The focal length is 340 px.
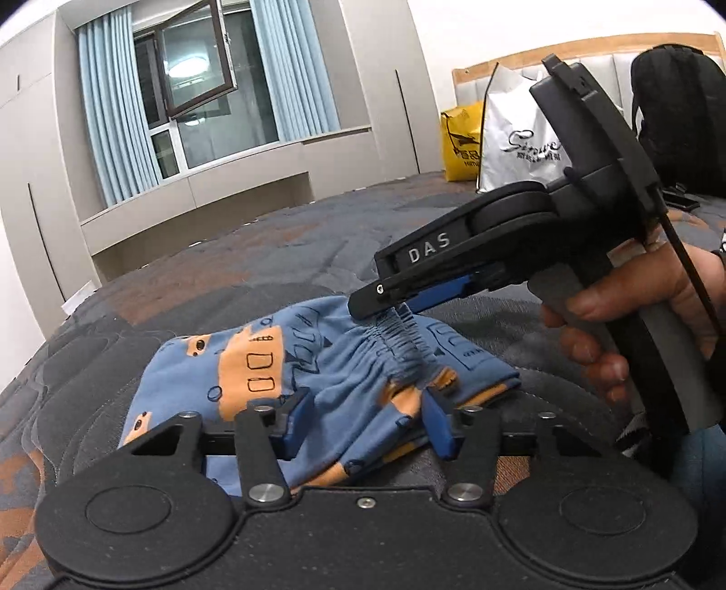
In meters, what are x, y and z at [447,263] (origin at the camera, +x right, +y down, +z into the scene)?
(0.031, -0.020, 0.130)

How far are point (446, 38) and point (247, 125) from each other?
164.1 centimetres

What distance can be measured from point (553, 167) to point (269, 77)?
209.1 centimetres

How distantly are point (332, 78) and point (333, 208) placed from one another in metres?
1.62

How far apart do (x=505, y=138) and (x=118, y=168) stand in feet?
7.28

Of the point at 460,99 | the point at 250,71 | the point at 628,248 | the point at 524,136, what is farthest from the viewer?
the point at 250,71

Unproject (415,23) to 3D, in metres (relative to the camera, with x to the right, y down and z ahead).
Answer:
(0.324, -2.009, 1.686)

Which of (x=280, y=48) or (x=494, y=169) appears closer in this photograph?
(x=494, y=169)

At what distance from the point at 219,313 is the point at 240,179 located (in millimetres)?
1515

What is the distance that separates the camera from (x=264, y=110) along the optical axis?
2.29 m

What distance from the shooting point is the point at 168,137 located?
6.135ft

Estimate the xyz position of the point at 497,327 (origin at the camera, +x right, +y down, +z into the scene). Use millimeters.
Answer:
(100, 11, 252)

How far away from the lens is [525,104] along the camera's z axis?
626mm

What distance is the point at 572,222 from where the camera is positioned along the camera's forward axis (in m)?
0.11

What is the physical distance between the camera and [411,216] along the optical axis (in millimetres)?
715

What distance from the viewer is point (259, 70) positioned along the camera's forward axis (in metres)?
2.15

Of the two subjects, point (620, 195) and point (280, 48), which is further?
point (280, 48)

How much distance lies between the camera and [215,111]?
211.7 centimetres

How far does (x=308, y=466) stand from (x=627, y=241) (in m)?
0.18

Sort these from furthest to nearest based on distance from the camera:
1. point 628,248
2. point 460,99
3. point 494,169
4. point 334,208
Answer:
point 460,99 → point 334,208 → point 494,169 → point 628,248

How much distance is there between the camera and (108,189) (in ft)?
5.30

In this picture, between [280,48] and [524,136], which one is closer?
[524,136]

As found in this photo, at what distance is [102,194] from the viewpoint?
1621mm
